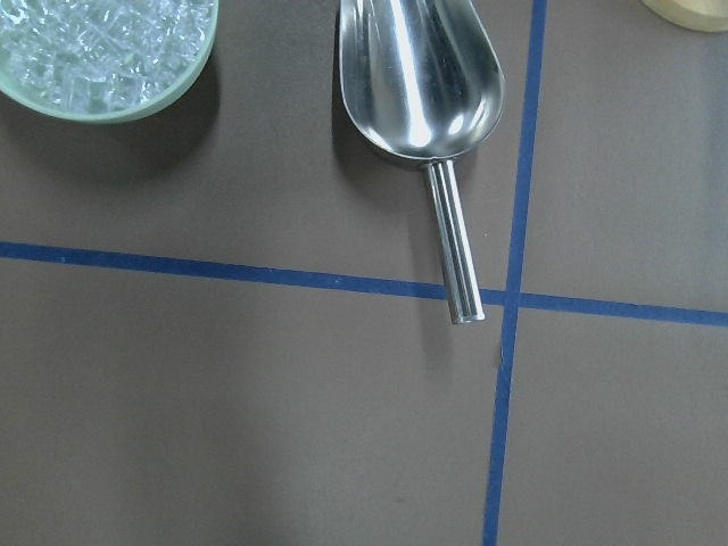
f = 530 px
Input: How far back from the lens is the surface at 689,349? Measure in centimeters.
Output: 36.7
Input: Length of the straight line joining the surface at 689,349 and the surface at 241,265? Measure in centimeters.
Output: 31.3
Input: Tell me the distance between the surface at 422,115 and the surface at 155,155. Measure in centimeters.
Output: 16.9
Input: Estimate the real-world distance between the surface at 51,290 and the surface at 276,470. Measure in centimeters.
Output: 17.9
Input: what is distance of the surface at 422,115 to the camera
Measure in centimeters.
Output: 32.6
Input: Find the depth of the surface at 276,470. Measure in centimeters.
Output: 33.5
